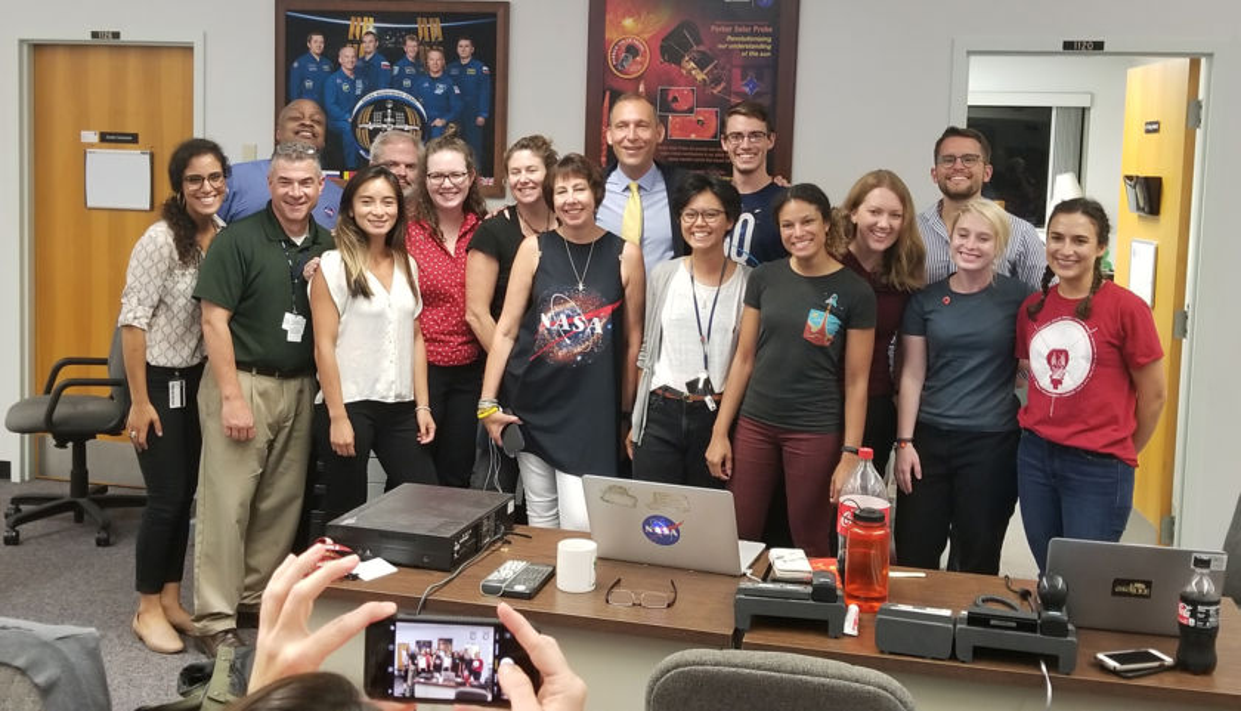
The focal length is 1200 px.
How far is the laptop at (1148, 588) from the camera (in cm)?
230.7
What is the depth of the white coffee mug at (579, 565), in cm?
250.4
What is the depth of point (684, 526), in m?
2.61
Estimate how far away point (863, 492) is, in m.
2.65
